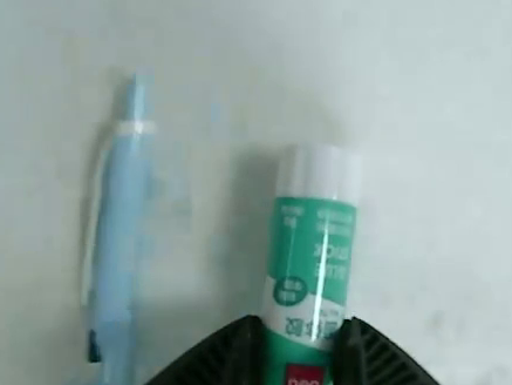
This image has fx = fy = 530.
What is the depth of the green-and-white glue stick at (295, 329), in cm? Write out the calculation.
True size ~ 1.8 cm
Endpoints: (265, 326), (334, 334)
Apparent size = sqrt((334 - 265)**2 + (334 - 326)**2) = 69 px
Depth = focal length * true size / apparent size = 530 * 1.8 / 69 = 13.8 cm
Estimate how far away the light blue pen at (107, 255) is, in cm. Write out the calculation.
True size ~ 1.6 cm
Endpoints: (86, 254), (136, 258)
Apparent size = sqrt((136 - 86)**2 + (258 - 254)**2) = 50 px
Depth = focal length * true size / apparent size = 530 * 1.6 / 50 = 17.0 cm
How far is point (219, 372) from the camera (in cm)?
11.4
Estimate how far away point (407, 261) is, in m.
0.172
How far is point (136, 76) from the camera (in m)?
0.168
